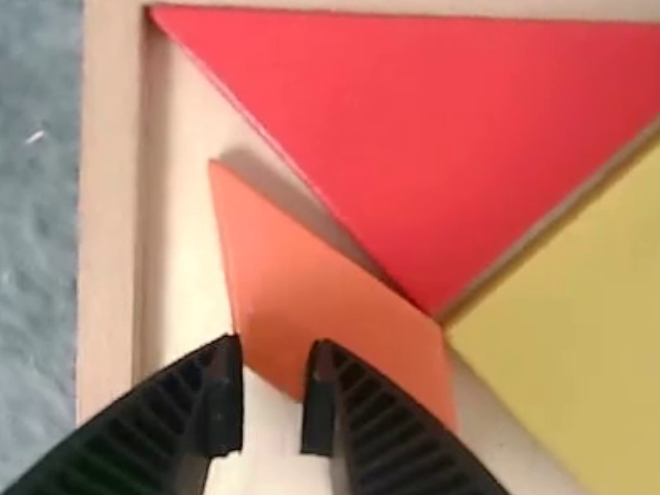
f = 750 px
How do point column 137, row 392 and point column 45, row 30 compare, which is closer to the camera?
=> That's point column 137, row 392.
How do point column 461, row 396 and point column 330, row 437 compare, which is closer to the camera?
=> That's point column 330, row 437.
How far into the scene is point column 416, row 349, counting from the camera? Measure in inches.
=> Point column 416, row 349 sits about 5.2 in away.
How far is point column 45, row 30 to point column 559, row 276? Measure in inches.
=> About 3.9 in apart.
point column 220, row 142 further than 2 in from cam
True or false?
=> True
